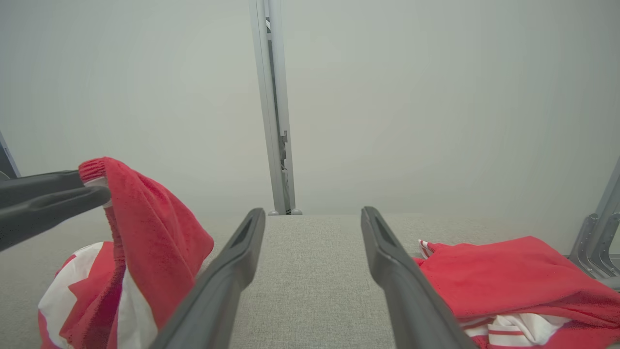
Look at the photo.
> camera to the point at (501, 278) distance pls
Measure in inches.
9.9 inches
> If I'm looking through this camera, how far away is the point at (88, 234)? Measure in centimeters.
45.1 centimeters
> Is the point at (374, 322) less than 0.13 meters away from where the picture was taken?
no
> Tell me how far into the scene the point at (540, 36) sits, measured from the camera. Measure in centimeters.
57.4 centimeters
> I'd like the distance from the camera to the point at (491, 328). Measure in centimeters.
20.6 centimeters
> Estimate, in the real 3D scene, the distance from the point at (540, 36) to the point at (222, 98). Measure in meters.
0.859 meters
